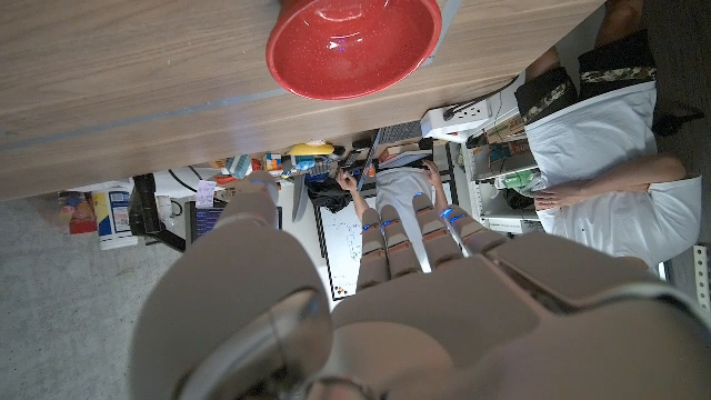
- the spot at (610, 109)/the spot at (68, 80) farther from lens: spot at (610, 109)
- the spot at (127, 215)/the spot at (482, 180) farther from lens: spot at (482, 180)
- depth reading for the spot at (370, 32) (centimetres): 28
- the spot at (483, 92) camera depth (centimetres): 54
- depth at the spot at (612, 69) (centimetres): 100
